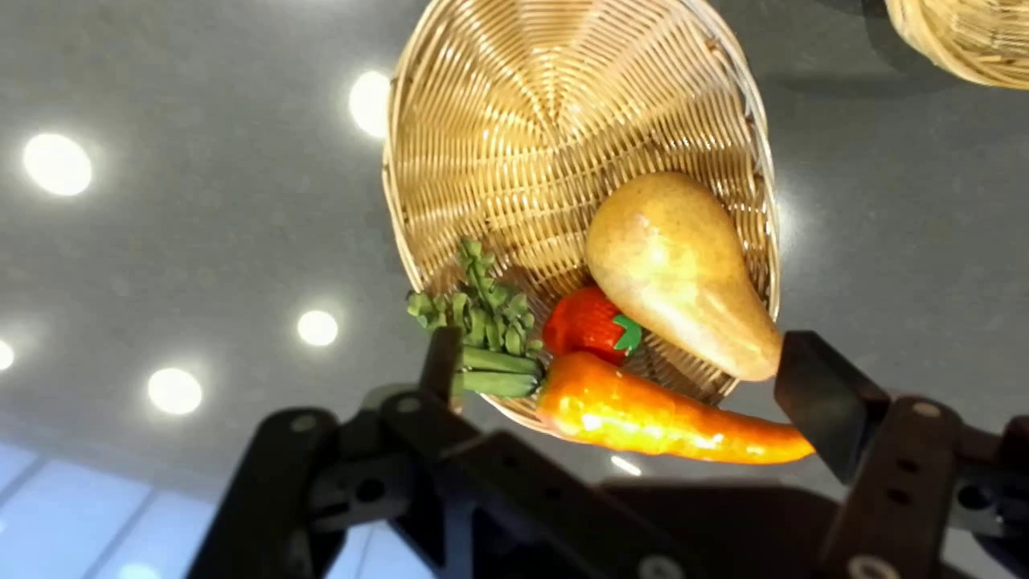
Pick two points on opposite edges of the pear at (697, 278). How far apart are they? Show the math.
Real size ≈ 5.3 cm
Edges: (647, 329), (738, 238)
Size in the image = √((738 - 647)² + (329 - 238)²) = 129 px
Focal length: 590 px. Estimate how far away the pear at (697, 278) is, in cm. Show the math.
Distance = focal length · real size / size in the image = 590 · 5.3 / 129 = 24.2 cm
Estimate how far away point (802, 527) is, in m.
0.09
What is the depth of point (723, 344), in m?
0.25
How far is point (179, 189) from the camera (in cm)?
31.0
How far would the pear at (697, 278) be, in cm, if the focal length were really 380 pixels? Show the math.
Distance = focal length · real size / size in the image = 380 · 5.3 / 129 = 15.6 cm
